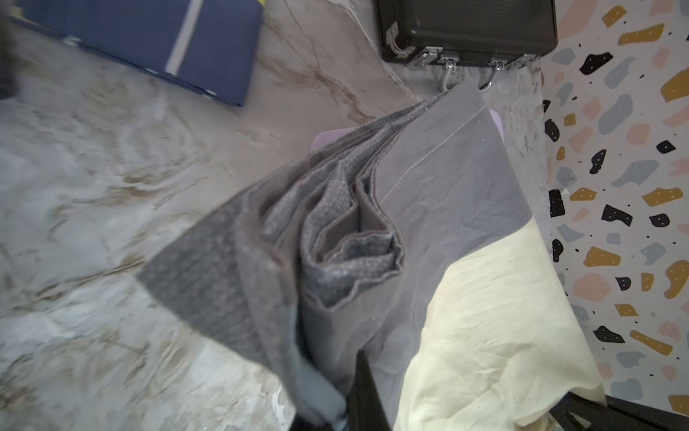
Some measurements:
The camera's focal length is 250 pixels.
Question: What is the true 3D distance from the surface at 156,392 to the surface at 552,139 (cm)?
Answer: About 77 centimetres.

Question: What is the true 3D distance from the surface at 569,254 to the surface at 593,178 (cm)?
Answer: About 16 centimetres.

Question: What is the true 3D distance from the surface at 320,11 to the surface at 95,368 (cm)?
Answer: About 42 centimetres.

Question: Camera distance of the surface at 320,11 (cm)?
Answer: About 30 centimetres.

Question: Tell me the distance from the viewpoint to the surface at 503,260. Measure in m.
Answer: About 0.19 metres.

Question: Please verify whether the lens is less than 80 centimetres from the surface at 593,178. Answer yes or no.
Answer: Yes.

